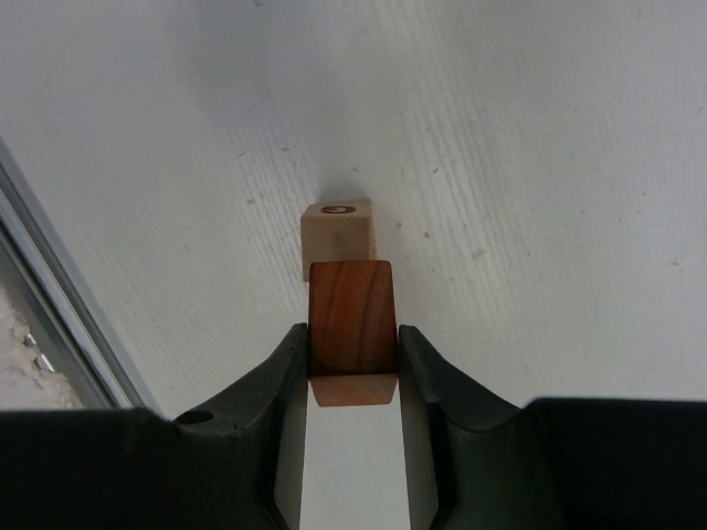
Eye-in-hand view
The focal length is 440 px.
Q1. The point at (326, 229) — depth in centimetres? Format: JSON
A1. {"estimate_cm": 18.0}

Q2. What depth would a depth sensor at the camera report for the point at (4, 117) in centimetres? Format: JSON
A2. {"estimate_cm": 20.9}

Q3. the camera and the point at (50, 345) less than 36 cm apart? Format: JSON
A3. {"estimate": true}

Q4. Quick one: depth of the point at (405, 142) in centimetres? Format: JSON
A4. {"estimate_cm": 21.0}

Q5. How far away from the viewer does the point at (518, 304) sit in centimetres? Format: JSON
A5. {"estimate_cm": 23.5}

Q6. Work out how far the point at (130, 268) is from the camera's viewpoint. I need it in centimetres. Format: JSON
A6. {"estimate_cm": 23.3}

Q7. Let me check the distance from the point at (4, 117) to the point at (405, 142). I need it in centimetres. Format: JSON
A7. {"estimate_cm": 19.6}

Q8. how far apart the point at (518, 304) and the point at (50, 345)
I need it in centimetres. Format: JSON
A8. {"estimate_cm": 27.2}

